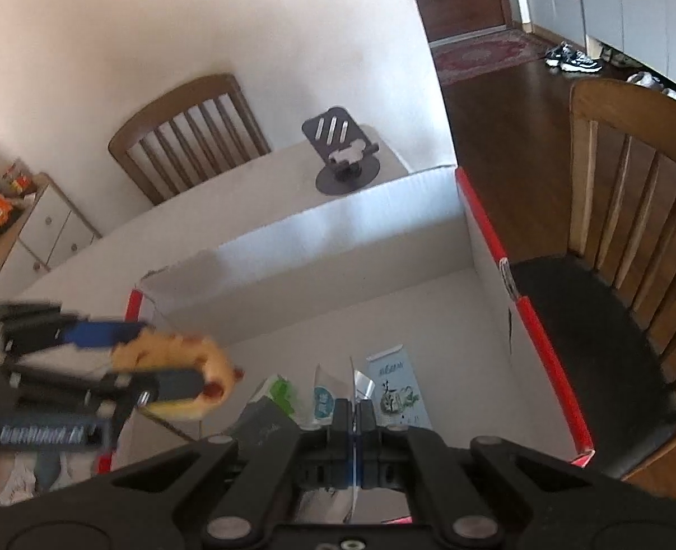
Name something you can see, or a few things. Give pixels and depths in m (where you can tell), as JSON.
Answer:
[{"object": "pale blue tissue pack", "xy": [396, 392], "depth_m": 0.269}, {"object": "green-and-white pack", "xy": [278, 392]}, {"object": "side cabinet", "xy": [27, 229], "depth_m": 1.003}, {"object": "thin clear plastic packet", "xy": [357, 382]}]

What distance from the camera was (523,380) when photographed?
25.2 centimetres

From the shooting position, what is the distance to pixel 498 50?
2.286 m

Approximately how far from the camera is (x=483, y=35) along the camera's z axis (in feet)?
8.207

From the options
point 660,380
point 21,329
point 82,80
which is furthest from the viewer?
point 82,80

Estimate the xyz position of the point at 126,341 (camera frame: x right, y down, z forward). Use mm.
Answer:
(-130, 38, 231)

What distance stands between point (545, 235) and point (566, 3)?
5.625ft

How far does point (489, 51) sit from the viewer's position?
2307 mm

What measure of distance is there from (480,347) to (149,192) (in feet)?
4.041

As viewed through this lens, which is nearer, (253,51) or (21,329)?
(21,329)

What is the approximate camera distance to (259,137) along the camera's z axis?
1174mm

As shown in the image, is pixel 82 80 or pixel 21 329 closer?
pixel 21 329

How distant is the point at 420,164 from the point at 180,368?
1386mm

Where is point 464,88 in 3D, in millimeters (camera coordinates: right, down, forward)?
(680, -1039, 2076)

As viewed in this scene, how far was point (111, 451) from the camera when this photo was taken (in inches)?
5.31

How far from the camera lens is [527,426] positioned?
0.824ft

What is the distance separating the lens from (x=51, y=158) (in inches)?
44.61

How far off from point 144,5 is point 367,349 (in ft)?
3.747
